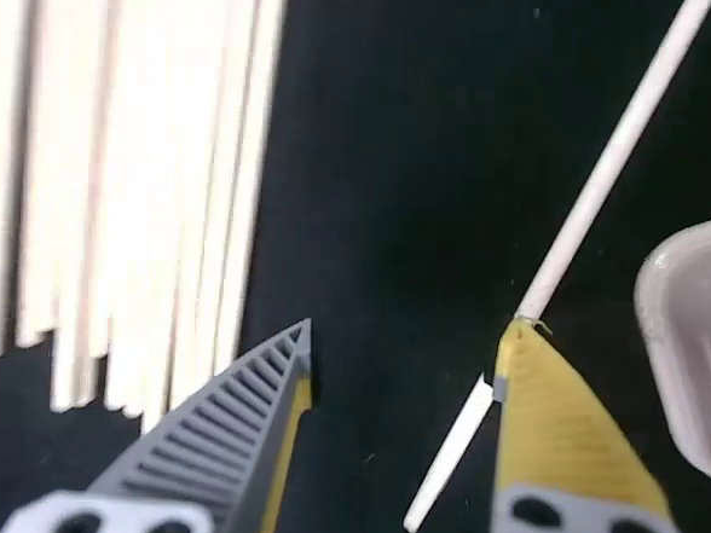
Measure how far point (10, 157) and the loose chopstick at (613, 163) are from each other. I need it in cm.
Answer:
15.7 cm
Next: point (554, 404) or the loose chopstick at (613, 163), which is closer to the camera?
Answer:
point (554, 404)
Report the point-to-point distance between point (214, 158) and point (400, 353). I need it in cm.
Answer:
7.2 cm
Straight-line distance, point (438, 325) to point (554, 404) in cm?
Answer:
5.0 cm
